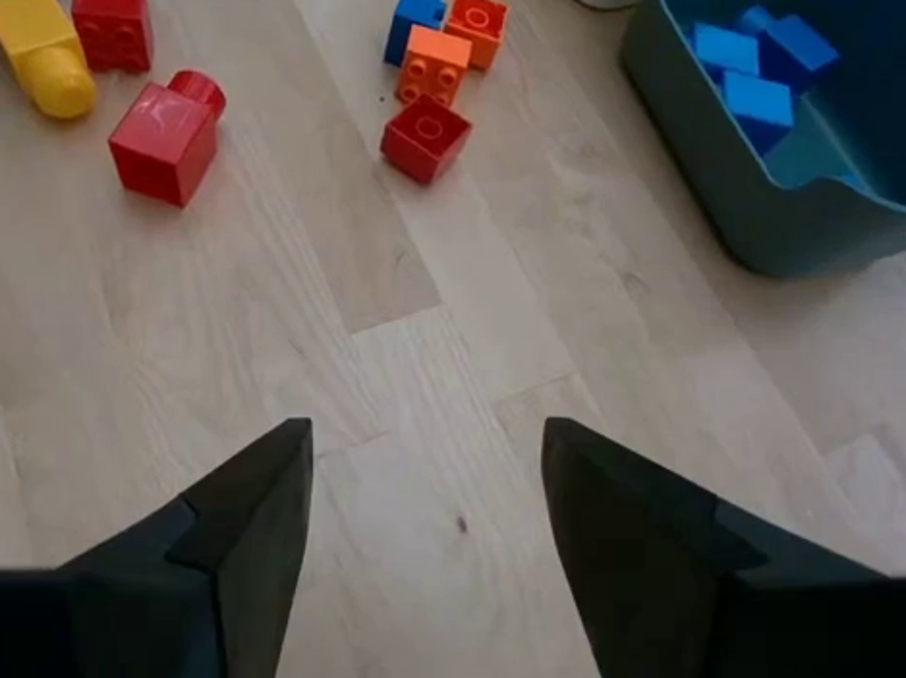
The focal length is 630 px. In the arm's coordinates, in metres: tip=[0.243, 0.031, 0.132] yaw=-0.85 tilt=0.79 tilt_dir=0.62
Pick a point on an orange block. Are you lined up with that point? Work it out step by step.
Orange block: at (435, 58)
Going straight down, the gripper lands at: (359, 537)
Error right in the picture ≈ 0.034 m
Error up in the picture ≈ 0.230 m
Picture right, in the arm's axes = (cos(yaw), sin(yaw)) = (cos(-0.85), sin(-0.85)) = (0.660, -0.751)
Picture up, in the arm's axes = (-sin(yaw), cos(yaw)) = (0.751, 0.660)
Move = error right · picture right + error up · picture up = 0.034 · (0.660, -0.751) + 0.230 · (0.751, 0.660) = (0.195, 0.126) m
Goal = tip + move = (0.243, 0.031) + (0.195, 0.126) = (0.438, 0.157) m
Length of the move = √(0.195² + 0.126²) = 0.232 m
Lined up (within 0.02 m)? 0.232 ≥ 0.02, so no
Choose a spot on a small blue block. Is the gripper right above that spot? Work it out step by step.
Small blue block: at (758, 97)
Going straight down, the gripper lands at: (359, 537)
Error right in the picture ≈ 0.209 m
Error up in the picture ≈ 0.225 m
Picture right, in the arm's axes = (cos(yaw), sin(yaw)) = (cos(-0.85), sin(-0.85)) = (0.660, -0.751)
Picture up, in the arm's axes = (-sin(yaw), cos(yaw)) = (0.751, 0.660)
Move = error right · picture right + error up · picture up = 0.209 · (0.660, -0.751) + 0.225 · (0.751, 0.660) = (0.307, -0.008) m
Goal = tip + move = (0.243, 0.031) + (0.307, -0.008) = (0.550, 0.023) m
Length of the move = √(0.307² + (-0.008)²) = 0.307 m
Lined up (within 0.02 m)? 0.307 ≥ 0.02, so no
